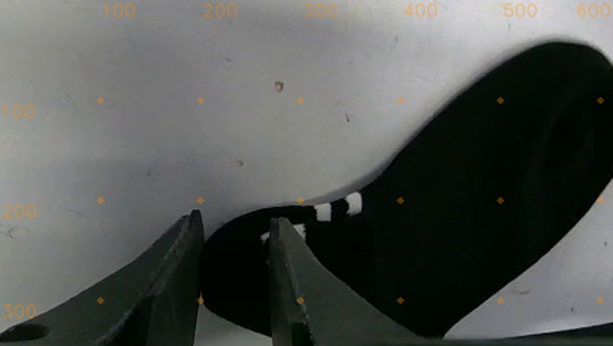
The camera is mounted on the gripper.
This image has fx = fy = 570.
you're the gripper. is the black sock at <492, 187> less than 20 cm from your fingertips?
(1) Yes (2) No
1
